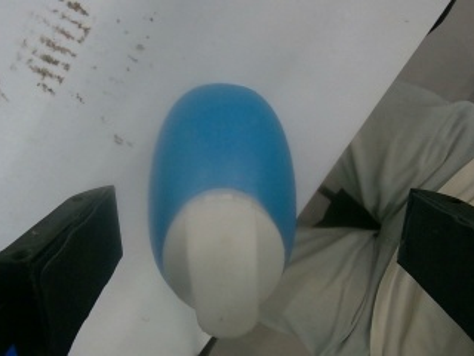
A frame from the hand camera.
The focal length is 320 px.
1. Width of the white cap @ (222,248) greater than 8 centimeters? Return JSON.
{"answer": false}
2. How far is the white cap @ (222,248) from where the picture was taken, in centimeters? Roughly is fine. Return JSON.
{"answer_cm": 8}
